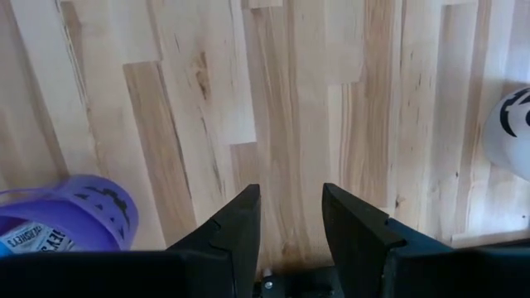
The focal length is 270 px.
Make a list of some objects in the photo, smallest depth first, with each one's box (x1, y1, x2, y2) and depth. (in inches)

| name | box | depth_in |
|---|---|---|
| purple bucket | [0, 175, 138, 251] | 9.6 |
| Hershey's candy wrapper | [0, 221, 48, 257] | 10.5 |
| Hershey's candy wrapper | [31, 228, 71, 252] | 10.6 |
| white container | [483, 87, 530, 180] | 12.3 |

